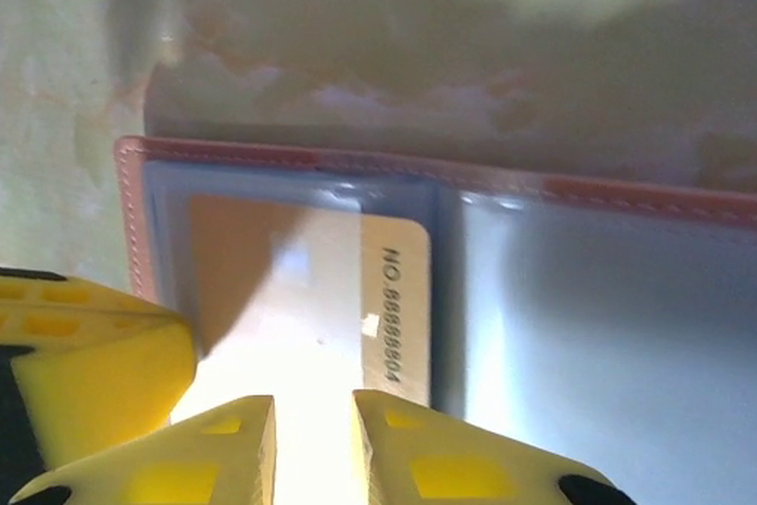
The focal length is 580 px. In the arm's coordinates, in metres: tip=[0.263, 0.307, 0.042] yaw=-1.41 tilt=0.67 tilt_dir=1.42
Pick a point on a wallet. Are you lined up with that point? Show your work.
Wallet: at (587, 318)
Spot straight below the gripper: (389, 355)
Gap right in the picture ≈ 0.034 m
Gap up in the picture ≈ 0.016 m
Picture right, in the arm's axes = (cos(yaw), sin(yaw)) = (cos(-1.41), sin(-1.41)) = (0.160, -0.987)
Picture up, in the arm's axes = (-sin(yaw), cos(yaw)) = (0.987, 0.160)
Move = gap right × picture right + gap up × picture up = 0.034 × (0.160, -0.987) + 0.016 × (0.987, 0.160) = (0.021, -0.031) m
Target = tip + move = (0.263, 0.307) + (0.021, -0.031) = (0.284, 0.276) m
Distance to move = √(0.021² + (-0.031)²) = 0.037 m
Lined up (within 0.02 m)? 0.037 ≥ 0.02, so no
